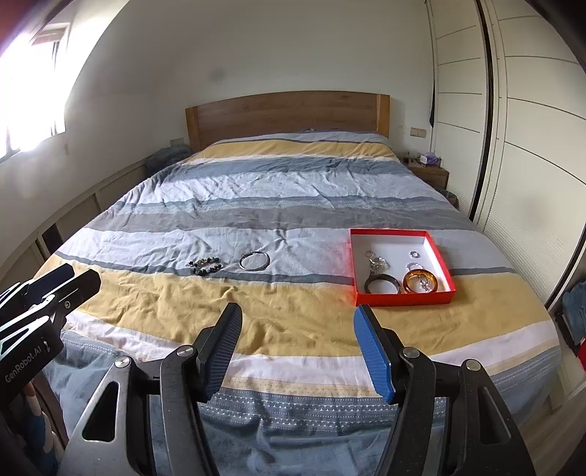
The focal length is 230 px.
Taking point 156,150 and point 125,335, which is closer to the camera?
point 125,335

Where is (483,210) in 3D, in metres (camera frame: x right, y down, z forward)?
(1.289, -0.272, 1.164)

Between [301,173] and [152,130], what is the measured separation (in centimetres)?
181.3

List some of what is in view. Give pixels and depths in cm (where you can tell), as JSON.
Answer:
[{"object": "red tray", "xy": [399, 298], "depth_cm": 37.2}, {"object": "beaded bracelet", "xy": [207, 265]}, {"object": "dark bangle", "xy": [382, 285]}, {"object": "silver bangle", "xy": [253, 261]}, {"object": "amber bangle", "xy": [420, 281]}, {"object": "nightstand", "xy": [429, 172], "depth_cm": 157.5}]

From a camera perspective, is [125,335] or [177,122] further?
[177,122]

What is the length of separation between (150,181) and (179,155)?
0.853 metres

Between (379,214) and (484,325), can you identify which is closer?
(484,325)

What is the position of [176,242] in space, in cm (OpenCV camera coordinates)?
(-34.8, -2.1, 58.3)

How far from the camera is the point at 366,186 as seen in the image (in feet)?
2.966

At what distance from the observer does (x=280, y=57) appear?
142.9 cm

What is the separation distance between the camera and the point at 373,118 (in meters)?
1.654

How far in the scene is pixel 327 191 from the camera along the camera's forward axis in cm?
85.4

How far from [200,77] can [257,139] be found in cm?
98.4

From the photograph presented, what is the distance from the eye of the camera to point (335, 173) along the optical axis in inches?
41.92

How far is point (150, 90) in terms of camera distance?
1486mm

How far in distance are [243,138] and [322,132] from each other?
62.5 centimetres

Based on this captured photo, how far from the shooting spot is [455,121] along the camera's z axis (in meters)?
1.286

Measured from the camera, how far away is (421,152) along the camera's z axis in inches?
72.19
